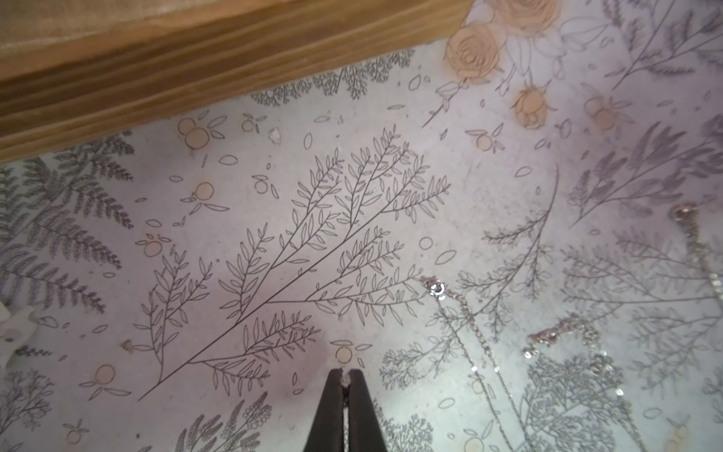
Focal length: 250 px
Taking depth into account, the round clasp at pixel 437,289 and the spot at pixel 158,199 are 13.4 cm apart.
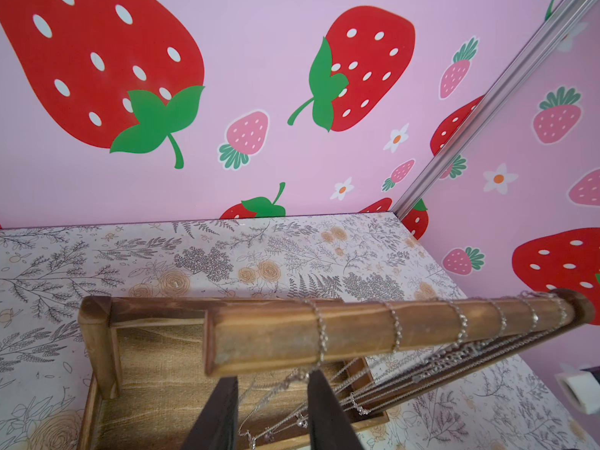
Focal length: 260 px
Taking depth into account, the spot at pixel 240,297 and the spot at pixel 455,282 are 58.1 cm apart.
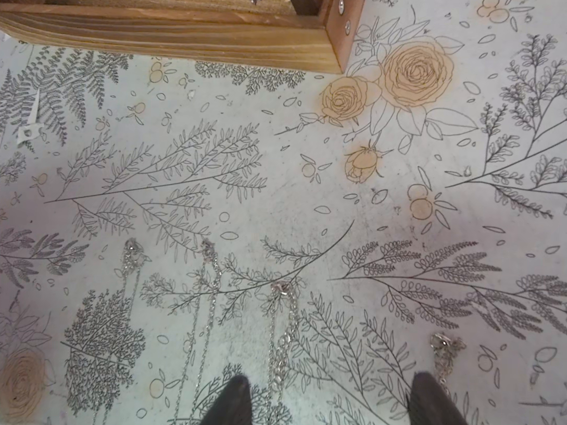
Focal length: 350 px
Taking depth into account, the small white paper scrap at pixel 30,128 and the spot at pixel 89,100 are 5.2 cm apart.
